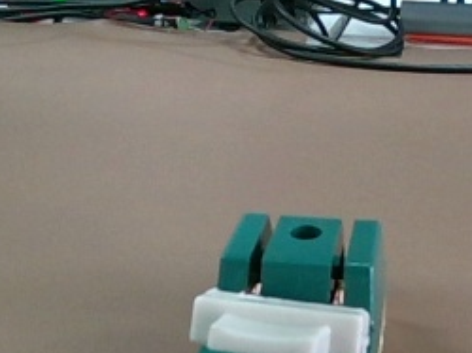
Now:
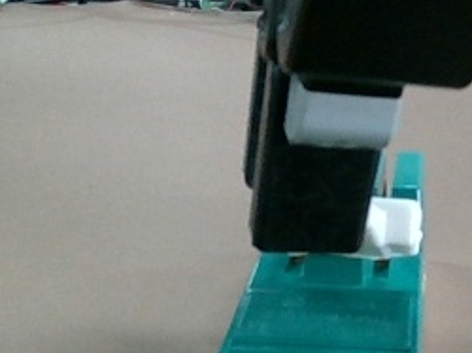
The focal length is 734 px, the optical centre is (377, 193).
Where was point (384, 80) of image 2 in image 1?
moved
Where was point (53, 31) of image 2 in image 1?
[26, 52]
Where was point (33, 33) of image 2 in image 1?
[4, 54]
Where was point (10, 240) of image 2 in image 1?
out of view
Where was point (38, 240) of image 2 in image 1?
out of view
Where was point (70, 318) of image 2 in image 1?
out of view
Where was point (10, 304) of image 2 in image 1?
out of view
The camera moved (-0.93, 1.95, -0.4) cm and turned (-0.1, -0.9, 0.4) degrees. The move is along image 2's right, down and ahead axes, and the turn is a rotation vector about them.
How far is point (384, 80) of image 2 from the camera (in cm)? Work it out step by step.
In image 1: it moved, so can't triangulate
Estimated depth ≈ 12.3 cm
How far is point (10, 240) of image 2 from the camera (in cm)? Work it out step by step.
In image 1: out of view, so can't triangulate
Estimated depth ≈ 26.4 cm
